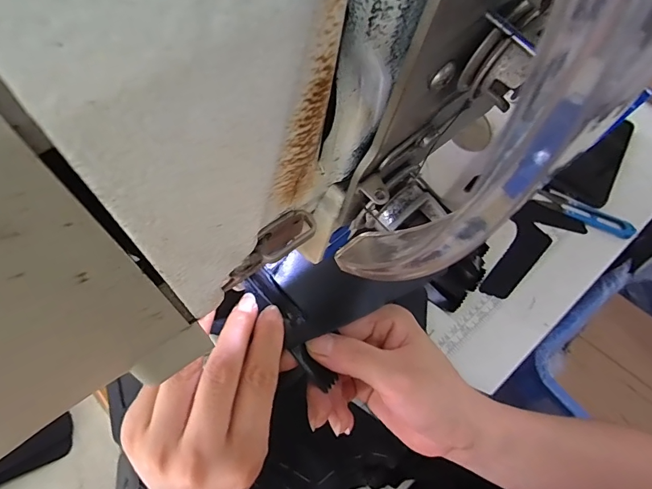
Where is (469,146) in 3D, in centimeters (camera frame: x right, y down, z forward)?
(13.4, -9.1, 38.9)

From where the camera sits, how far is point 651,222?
19.21 inches

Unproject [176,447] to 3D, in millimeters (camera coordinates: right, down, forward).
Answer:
(-72, 99, 200)

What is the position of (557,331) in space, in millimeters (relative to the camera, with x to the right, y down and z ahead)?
(343, 129, 615)

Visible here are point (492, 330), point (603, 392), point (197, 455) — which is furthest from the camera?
point (603, 392)

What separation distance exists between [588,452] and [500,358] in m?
0.133

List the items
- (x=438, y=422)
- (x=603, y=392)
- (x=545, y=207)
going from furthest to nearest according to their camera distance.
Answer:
(x=603, y=392), (x=545, y=207), (x=438, y=422)

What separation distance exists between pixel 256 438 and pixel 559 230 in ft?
1.467

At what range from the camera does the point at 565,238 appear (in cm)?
49.6

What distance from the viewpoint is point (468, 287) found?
0.446m

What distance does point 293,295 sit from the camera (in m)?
0.248

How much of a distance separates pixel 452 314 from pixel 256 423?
0.294m

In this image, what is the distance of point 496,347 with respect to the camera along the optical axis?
0.429 meters

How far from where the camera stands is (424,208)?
13.5 centimetres

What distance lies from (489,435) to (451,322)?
0.199 m

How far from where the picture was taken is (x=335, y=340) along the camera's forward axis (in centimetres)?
24.1

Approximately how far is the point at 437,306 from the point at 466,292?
35mm

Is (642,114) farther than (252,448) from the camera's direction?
Yes

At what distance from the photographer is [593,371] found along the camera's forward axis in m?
0.760

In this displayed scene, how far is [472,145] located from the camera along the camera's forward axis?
0.385 meters

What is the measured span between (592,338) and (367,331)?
0.715 meters

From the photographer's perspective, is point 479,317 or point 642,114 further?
point 642,114
